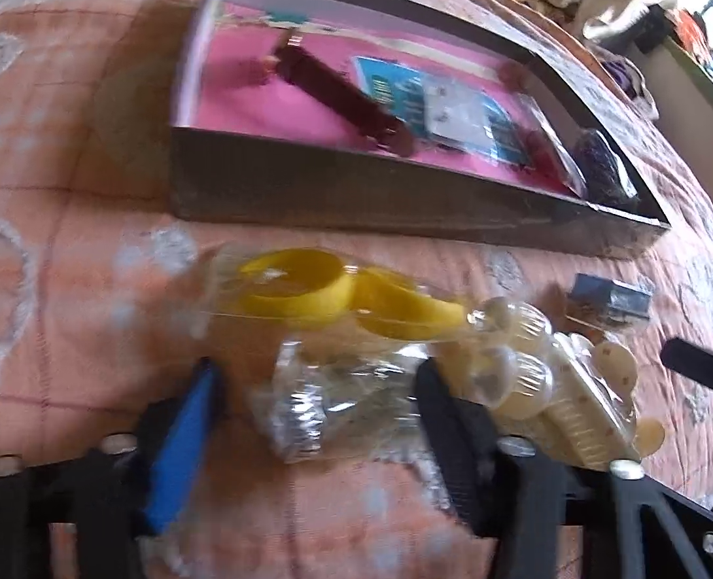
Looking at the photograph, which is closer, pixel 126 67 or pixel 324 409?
pixel 324 409

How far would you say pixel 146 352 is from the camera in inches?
4.27

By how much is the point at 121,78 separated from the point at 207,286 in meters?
0.133

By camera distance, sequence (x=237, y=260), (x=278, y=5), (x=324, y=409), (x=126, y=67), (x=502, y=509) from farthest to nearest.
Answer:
(x=278, y=5) > (x=126, y=67) > (x=237, y=260) > (x=324, y=409) > (x=502, y=509)

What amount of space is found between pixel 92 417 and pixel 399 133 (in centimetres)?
16.8

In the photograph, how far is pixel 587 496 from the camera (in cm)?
6.9

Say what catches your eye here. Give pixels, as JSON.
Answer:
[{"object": "yellow bangles", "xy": [302, 288]}, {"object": "clear silvery packet", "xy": [335, 409]}]

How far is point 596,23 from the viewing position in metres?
1.196

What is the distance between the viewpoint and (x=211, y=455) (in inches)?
4.08

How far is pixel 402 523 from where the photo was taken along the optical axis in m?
0.114

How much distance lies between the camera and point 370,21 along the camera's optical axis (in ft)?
0.909

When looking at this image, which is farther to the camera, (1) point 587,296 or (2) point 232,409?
(1) point 587,296

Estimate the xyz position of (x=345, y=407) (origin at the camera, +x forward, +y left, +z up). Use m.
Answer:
(0.109, 0.003, -0.033)

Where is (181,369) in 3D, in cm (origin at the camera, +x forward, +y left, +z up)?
(11.1, 5.2, -2.5)

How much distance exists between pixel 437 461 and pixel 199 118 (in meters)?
0.168

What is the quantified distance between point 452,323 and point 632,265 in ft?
0.693

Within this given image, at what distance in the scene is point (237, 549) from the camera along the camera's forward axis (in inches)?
3.68

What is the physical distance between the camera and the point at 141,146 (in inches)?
5.64
